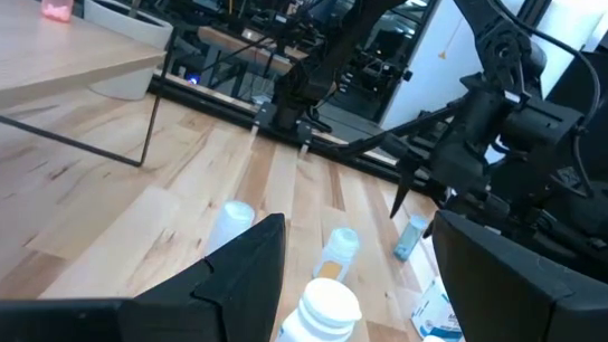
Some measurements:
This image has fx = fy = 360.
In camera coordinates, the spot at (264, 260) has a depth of 3.2 inches.
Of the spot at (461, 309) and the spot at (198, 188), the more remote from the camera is the spot at (198, 188).
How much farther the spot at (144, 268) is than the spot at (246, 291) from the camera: 9.7 inches.
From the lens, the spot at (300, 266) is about 15.7 inches away.
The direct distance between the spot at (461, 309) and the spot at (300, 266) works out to 12.7 inches.
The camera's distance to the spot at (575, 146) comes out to 14.7 inches.
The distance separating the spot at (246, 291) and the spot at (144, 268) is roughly 11.1 inches.
